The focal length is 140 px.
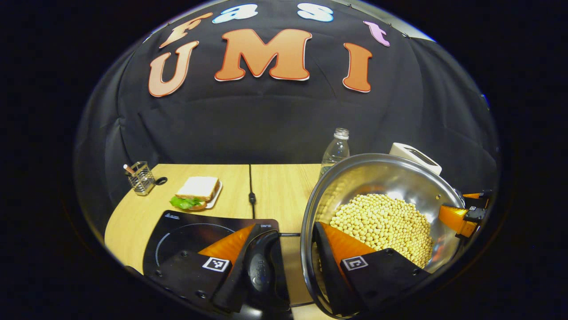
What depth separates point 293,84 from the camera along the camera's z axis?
18.18 inches

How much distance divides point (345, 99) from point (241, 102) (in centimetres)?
41.0

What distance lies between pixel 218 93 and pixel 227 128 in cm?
17.2

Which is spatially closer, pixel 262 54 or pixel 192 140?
pixel 262 54

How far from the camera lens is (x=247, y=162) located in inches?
24.75

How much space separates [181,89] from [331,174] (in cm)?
65.5

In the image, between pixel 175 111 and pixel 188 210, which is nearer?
pixel 188 210

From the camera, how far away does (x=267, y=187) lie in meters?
0.439

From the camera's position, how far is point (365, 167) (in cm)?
19.3

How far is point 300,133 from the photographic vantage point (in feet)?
1.874

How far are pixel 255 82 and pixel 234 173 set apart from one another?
1.292 ft

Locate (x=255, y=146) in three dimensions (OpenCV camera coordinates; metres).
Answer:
(-0.115, -0.067, 0.594)

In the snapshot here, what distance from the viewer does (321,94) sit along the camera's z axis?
480mm

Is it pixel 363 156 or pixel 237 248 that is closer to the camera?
pixel 237 248

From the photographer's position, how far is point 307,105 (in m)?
0.508

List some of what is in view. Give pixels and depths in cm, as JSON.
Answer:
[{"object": "induction cooktop", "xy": [186, 233], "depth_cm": 20.0}, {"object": "table", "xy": [275, 186], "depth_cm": 44.3}]

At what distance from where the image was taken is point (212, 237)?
0.682ft

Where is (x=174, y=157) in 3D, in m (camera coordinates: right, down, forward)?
(-0.568, -0.022, 0.586)
